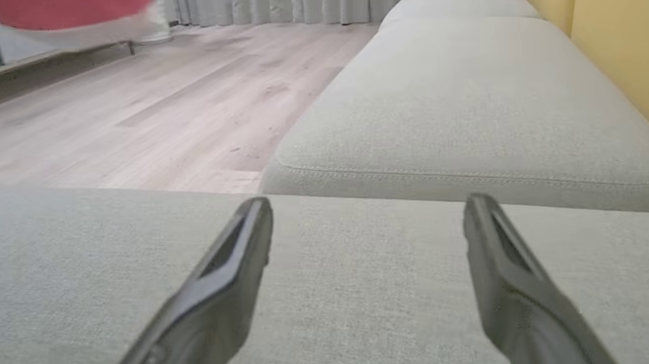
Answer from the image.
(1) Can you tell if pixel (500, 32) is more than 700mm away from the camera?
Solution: yes
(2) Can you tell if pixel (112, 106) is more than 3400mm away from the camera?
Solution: no
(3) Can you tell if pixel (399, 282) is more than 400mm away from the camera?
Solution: no
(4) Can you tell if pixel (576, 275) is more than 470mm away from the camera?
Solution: no
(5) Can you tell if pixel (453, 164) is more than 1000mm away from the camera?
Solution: no
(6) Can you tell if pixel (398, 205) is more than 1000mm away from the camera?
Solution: no
